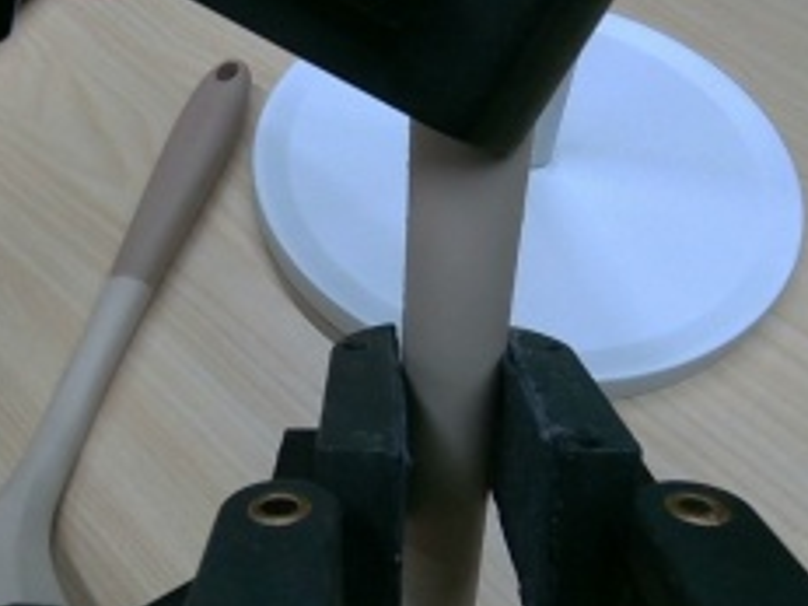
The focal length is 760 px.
Trimming one side off the image so that the beige handle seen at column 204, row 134 stays in, which side goes, the right or left?
Answer:
right
If this photo were printed across a two-page spread, which page would the beige handle be on, right or left?
Answer:
left
